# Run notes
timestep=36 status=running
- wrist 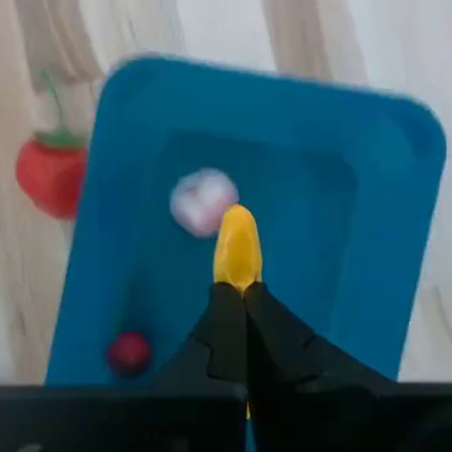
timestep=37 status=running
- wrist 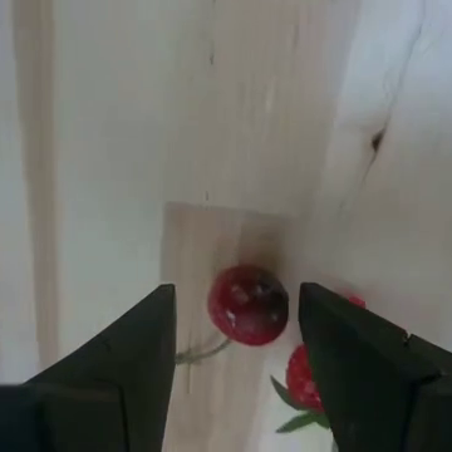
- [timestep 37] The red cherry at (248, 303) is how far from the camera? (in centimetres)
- Around 11.4 cm.
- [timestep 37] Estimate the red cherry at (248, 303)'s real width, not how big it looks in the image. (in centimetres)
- About 2.4 cm.
